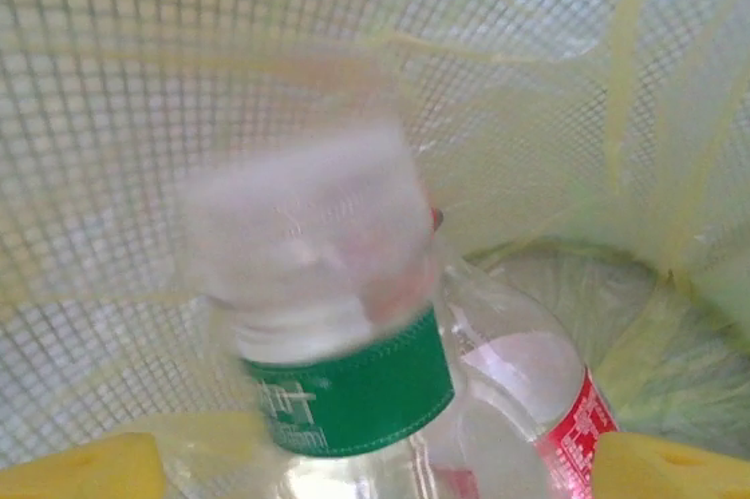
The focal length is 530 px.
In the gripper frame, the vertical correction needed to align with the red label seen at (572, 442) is 0.033 m down.
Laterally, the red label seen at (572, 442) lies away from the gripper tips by 0.053 m to the right.
